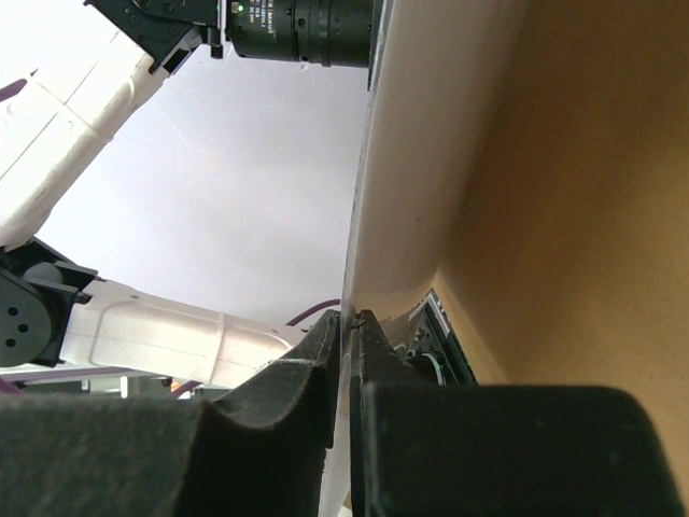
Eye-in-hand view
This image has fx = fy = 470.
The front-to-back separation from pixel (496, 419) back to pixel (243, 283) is 27.9 in.
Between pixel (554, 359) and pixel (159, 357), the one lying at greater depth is pixel (159, 357).
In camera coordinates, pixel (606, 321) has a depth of 9.9 in.
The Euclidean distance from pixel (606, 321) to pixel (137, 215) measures 22.8 in.
